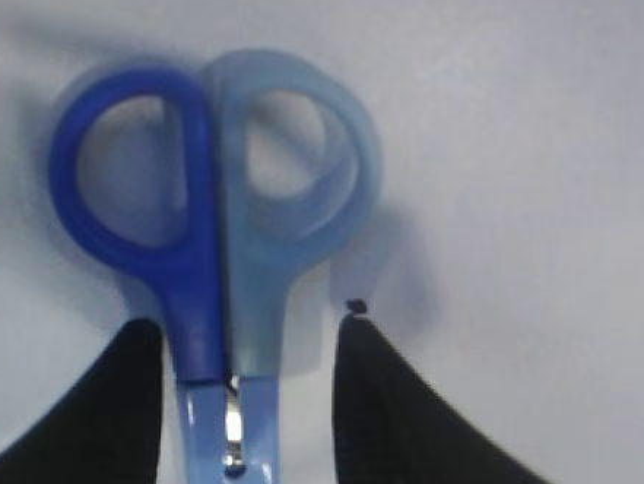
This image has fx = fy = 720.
* **lateral and vertical gripper move to the blue scissors (mm; use signs: + is right and up):** (-5, 14)
* **distance camera to the blue scissors (mm):** 120
